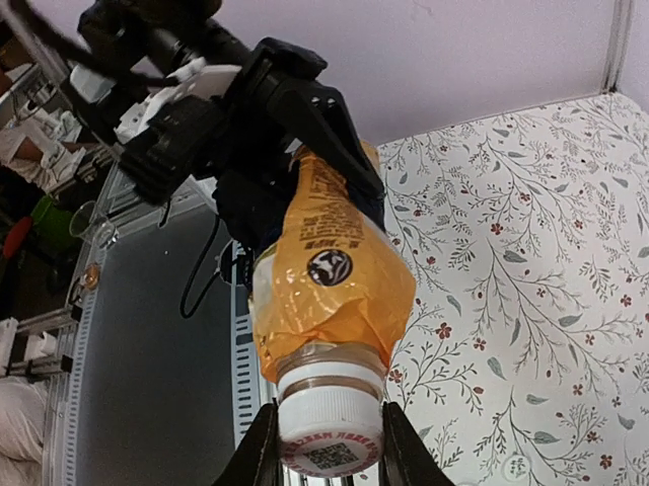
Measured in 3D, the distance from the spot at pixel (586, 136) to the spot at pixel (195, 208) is 745 mm.
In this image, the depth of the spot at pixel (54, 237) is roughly 2056 mm.
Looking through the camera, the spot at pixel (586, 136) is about 470 mm away.
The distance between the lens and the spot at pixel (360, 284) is 94 mm.
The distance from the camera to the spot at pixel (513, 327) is 354 mm.
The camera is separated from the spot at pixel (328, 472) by 81 mm.
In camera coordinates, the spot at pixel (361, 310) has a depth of 92 mm.
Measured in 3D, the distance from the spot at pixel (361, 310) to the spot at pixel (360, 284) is 7 mm.
